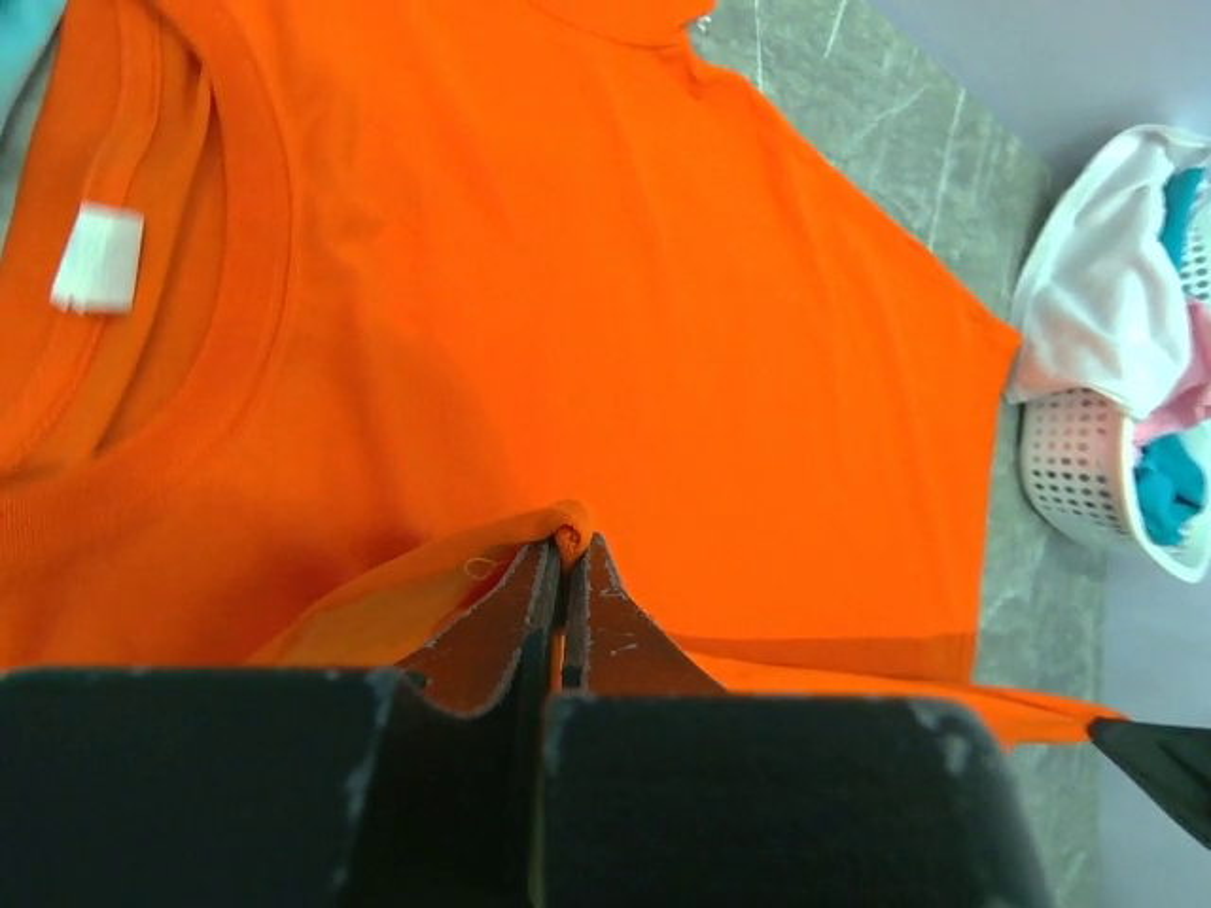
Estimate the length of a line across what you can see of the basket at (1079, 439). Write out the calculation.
True span ~ 20.2 cm
Edges: (1026, 406), (1198, 578)
Apparent span = sqrt((1198 - 1026)**2 + (578 - 406)**2) = 243 px
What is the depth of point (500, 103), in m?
0.306
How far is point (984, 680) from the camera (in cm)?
56.5
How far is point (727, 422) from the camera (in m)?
0.390
